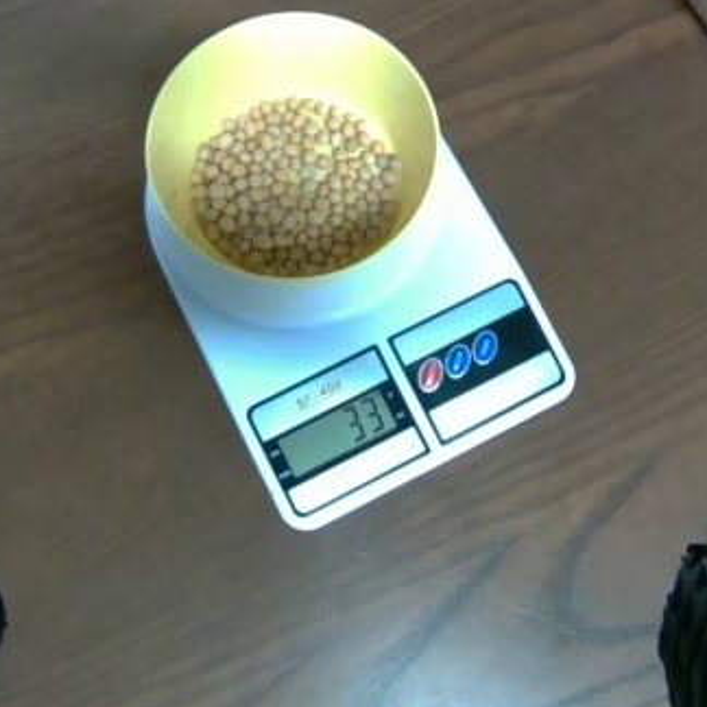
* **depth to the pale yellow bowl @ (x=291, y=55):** 31.2cm.
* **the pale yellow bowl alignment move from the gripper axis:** Left by 2.0cm; up by 5.2cm.
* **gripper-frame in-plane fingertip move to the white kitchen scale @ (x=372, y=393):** Right by 1.6cm; down by 8.8cm.
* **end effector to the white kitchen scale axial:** 21.3cm.
